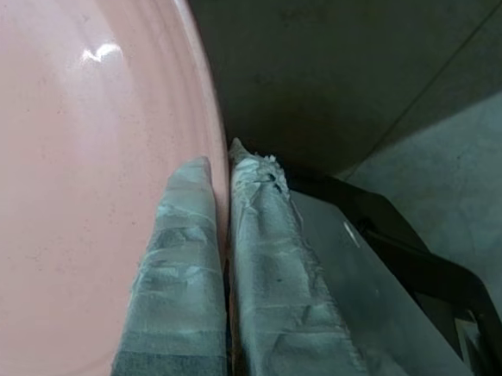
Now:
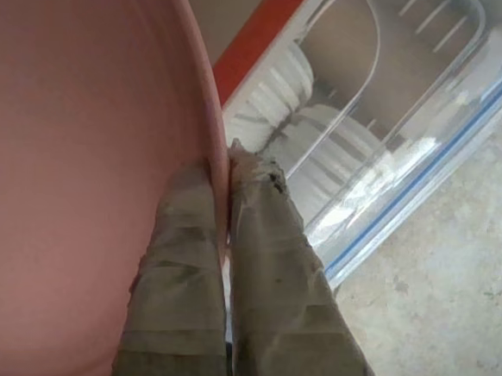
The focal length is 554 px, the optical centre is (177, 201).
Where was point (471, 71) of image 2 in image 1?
out of view
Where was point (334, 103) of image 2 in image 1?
out of view
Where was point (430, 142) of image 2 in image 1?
out of view
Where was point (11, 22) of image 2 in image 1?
out of view
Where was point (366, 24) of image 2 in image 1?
out of view
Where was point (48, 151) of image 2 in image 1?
out of view
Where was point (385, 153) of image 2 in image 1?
out of view
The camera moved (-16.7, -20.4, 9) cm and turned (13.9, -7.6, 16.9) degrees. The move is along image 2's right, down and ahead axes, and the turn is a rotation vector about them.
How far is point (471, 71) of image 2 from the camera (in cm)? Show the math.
Match in image 1: out of view, so can't triangulate
Depth by eye ≈ 30.1 cm
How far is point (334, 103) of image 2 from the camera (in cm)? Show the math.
Match in image 1: out of view, so can't triangulate
Depth by eye ≈ 34.2 cm
